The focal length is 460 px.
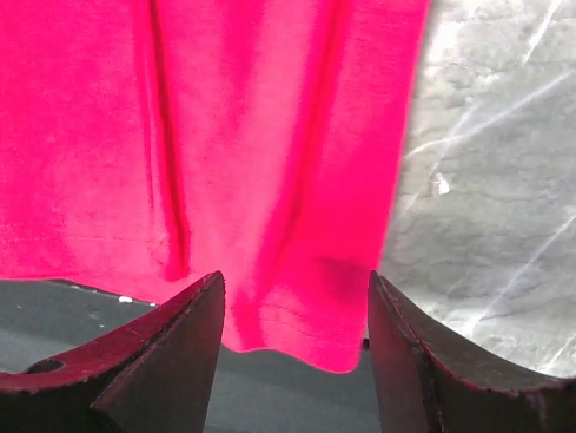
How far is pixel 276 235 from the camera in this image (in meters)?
0.18

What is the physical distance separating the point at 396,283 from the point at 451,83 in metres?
0.08

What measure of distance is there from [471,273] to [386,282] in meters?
0.06

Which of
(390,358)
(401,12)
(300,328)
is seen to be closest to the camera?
(390,358)

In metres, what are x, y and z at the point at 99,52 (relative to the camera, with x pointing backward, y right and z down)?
(-0.170, -0.067, -0.059)

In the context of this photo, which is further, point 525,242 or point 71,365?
point 525,242

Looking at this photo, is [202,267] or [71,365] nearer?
[71,365]

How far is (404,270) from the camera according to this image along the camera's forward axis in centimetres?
18.3

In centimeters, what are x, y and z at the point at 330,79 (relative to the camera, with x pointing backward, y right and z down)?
(-15.8, 1.5, -4.7)

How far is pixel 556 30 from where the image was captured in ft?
0.46

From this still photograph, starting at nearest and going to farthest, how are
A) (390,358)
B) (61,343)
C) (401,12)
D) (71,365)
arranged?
(71,365), (390,358), (401,12), (61,343)

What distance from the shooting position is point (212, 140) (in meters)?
0.17

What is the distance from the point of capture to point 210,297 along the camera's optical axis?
0.13 metres

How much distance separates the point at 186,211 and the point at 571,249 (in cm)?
14.7

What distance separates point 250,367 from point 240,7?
151mm

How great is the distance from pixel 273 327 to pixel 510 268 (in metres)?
0.10

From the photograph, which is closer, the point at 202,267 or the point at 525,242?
the point at 525,242

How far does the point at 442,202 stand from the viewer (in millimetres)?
169

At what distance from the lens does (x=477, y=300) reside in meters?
0.18

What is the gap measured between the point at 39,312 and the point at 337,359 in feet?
0.49

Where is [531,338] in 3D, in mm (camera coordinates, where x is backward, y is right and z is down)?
(-182, 99, 49)

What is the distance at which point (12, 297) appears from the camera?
9.09 inches

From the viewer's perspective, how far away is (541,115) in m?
0.15
